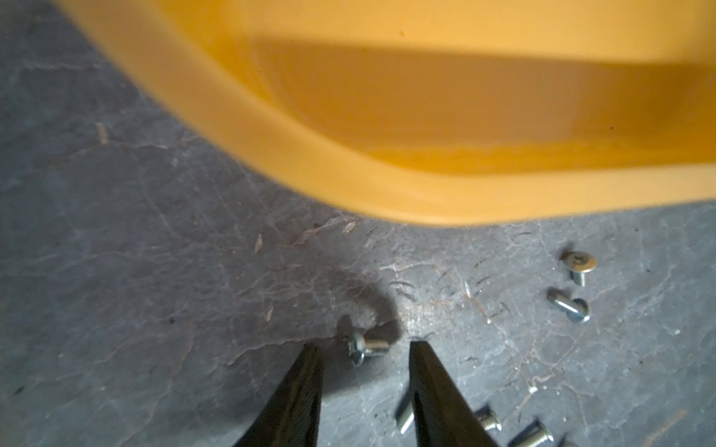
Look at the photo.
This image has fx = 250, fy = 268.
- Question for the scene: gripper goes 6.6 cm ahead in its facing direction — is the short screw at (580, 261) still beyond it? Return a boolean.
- False
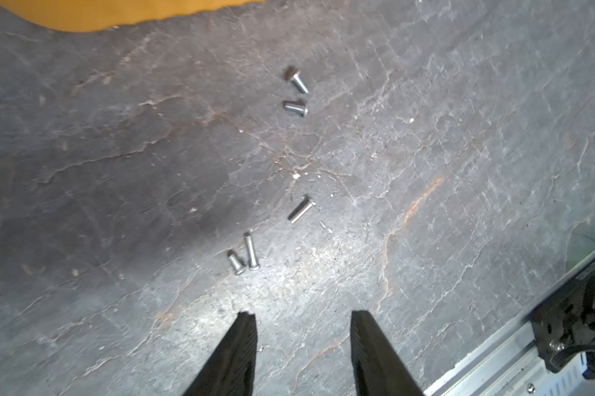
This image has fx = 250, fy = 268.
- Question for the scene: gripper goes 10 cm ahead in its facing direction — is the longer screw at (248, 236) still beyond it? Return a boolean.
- False
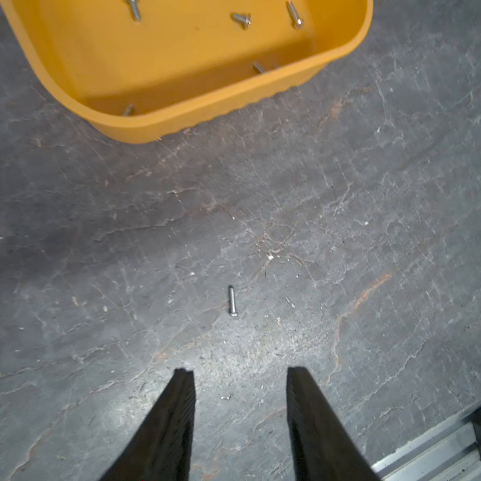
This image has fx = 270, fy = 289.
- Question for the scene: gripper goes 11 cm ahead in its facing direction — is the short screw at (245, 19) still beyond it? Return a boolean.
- True
